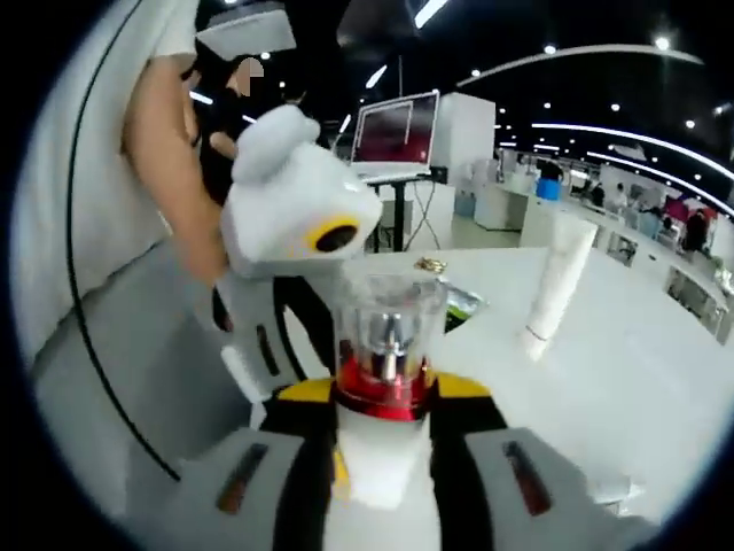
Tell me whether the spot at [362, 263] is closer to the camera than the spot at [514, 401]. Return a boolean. False
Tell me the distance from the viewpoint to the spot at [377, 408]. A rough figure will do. About 0.08 metres.
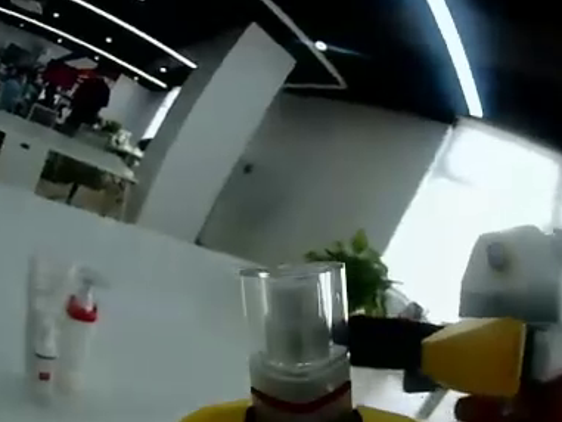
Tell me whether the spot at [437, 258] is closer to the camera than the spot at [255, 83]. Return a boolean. True
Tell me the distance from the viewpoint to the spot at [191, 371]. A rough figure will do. About 0.48 metres.
